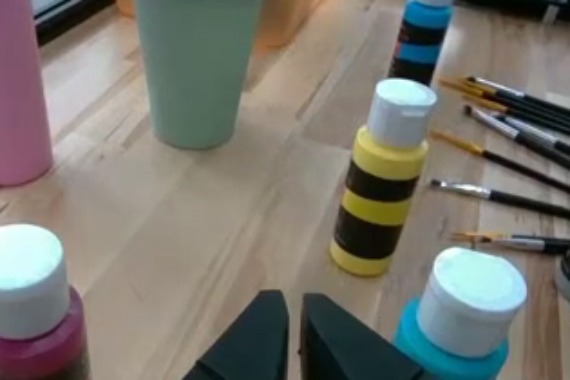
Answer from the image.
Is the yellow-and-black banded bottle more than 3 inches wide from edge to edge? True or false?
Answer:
False.
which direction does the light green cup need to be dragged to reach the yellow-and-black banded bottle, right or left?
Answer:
right
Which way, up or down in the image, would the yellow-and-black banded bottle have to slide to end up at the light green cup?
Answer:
up
